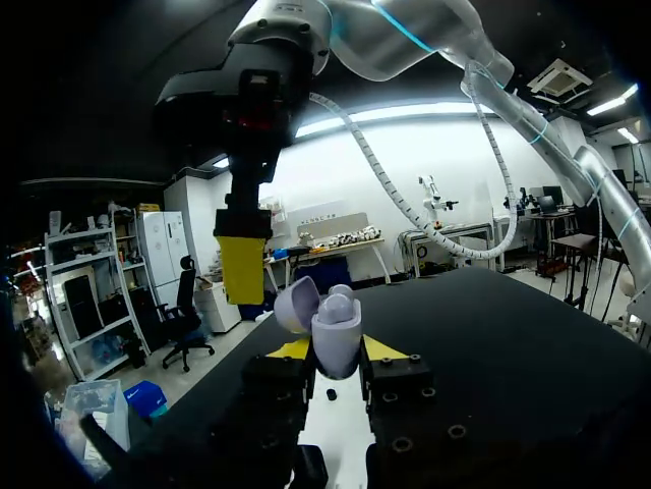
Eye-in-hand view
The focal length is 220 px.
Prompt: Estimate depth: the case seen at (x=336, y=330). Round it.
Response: It's about 9 centimeters away.

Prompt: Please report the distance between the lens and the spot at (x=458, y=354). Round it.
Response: Depth: 25 centimeters.

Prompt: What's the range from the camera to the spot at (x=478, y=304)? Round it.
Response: Maybe 38 centimeters.

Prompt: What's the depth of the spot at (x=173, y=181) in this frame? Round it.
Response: About 284 centimeters.

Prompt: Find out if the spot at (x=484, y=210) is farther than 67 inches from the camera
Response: Yes

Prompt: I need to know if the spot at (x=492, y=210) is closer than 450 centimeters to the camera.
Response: Yes

